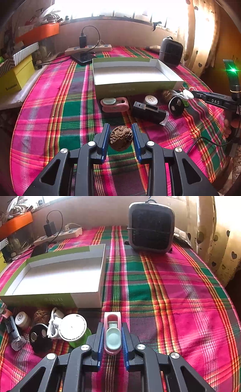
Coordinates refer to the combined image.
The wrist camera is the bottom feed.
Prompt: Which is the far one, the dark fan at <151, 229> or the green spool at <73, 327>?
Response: the dark fan

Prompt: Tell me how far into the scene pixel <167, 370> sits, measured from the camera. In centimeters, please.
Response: 6.2 cm

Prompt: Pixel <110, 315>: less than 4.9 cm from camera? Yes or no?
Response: no

